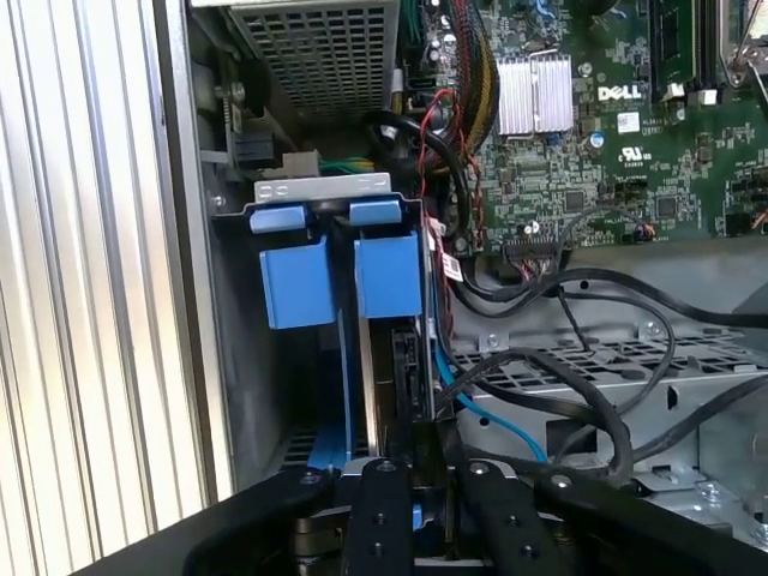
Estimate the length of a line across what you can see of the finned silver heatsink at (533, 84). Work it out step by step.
True span ≈ 4.4 cm
Edges: (532, 56), (537, 132)
Span in pixels = sqrt((537 - 532)^2 + (132 - 56)^2) = 76 px
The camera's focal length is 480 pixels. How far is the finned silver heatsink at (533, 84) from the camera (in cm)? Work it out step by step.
Depth = focal length * true span / span in pixels = 480 * 4.4 / 76 = 27.8 cm
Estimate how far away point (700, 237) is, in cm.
29.6
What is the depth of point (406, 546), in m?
0.078
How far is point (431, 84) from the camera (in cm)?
27.3
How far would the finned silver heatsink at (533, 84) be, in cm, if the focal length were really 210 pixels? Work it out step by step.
Depth = focal length * true span / span in pixels = 210 * 4.4 / 76 = 12.2 cm
